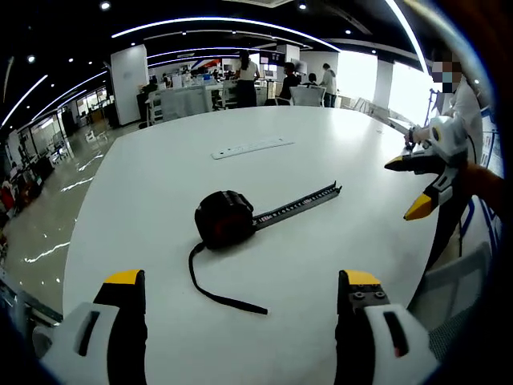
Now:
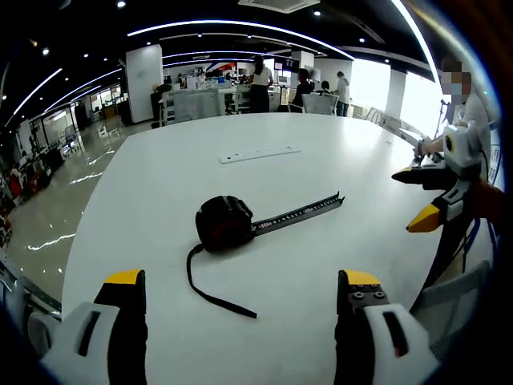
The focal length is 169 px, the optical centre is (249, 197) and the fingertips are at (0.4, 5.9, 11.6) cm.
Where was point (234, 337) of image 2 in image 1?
[236, 335]
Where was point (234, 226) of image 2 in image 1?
[236, 221]
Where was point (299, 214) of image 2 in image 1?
[298, 205]
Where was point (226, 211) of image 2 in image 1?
[227, 206]
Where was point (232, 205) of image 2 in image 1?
[232, 200]
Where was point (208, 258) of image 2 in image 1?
[210, 256]
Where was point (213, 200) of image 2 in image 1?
[212, 196]
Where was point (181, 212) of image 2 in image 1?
[178, 211]
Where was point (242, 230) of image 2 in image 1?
[243, 225]
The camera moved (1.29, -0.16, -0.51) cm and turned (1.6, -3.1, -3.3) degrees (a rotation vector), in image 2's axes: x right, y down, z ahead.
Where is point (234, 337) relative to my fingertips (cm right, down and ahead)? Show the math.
Match in image 1: (236, 335)
Lens distortion: too large to triangulate
Depth ≈ 16.2 cm
Right of the camera ≈ -1.9 cm
Down from the camera ≈ 18.0 cm
From the fingertips = (right, down, depth) - fingertips = (-1.9, 18.0, 16.2) - (0.4, 5.9, 11.6) = (-2.3, 12.1, 4.6) cm
Is that point where the fingertips would close? no
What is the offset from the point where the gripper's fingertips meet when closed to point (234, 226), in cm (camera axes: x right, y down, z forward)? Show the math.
Match in image 1: (236, 221)
Lens distortion: too large to triangulate
Depth ≈ 24.3 cm
Right of the camera = (x - centre x) × depth / focal length = (234 - 249) × 24.3 / 169 = -2.2 cm
Down from the camera = (y - centre y) × depth / focal length = (226 - 197) × 24.3 / 169 = 4.2 cm
From the fingertips = (right, down, depth) - fingertips = (-2.2, 4.2, 24.3) - (0.4, 5.9, 11.6) = (-2.6, -1.7, 12.7) cm
Is that point where the fingertips would close? no
